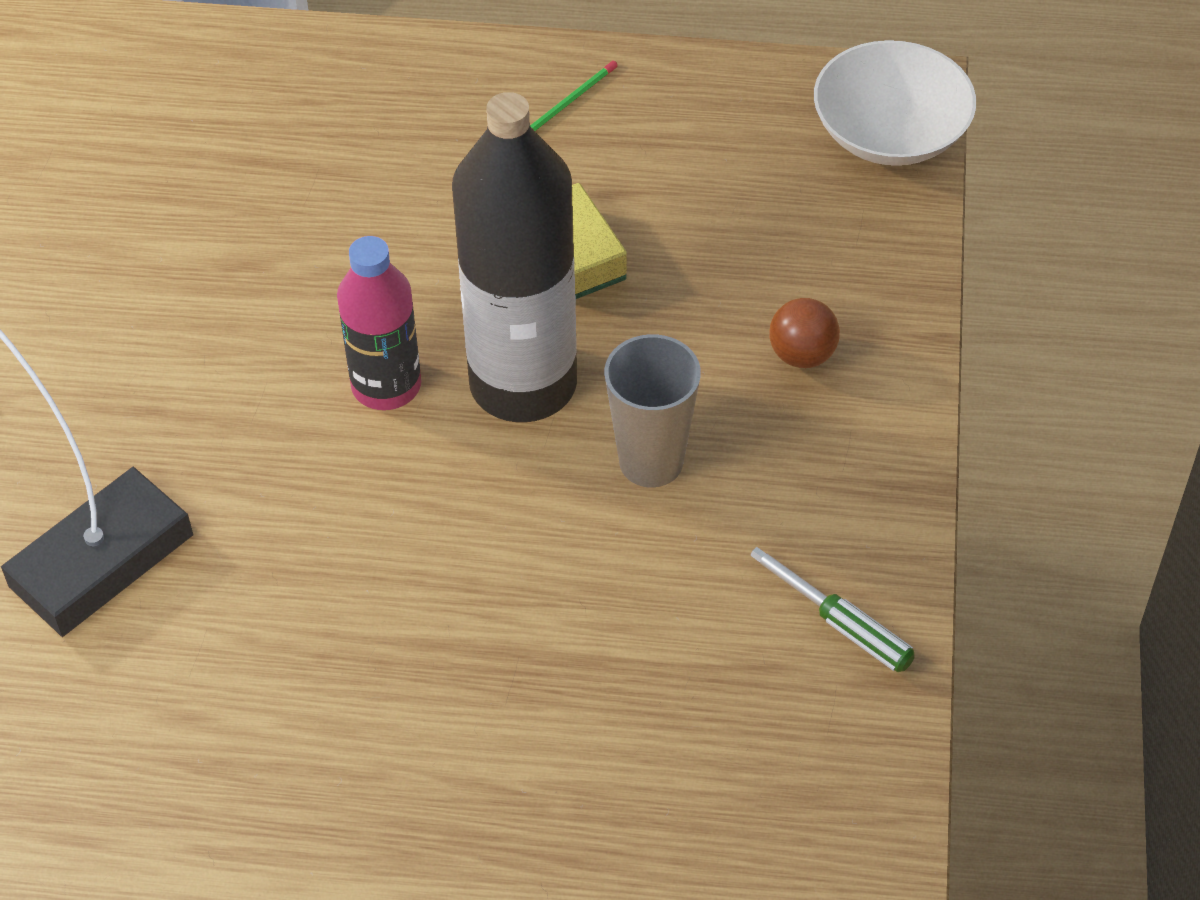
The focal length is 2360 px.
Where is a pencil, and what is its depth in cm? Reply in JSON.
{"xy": [574, 95], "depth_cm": 209.4}
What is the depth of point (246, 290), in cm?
197.2
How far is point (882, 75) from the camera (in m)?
2.089
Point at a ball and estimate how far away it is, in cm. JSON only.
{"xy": [804, 333], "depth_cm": 187.5}
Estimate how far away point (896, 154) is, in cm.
199.8
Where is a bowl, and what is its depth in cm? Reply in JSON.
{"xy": [894, 101], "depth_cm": 208.9}
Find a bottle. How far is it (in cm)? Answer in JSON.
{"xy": [516, 267], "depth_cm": 173.5}
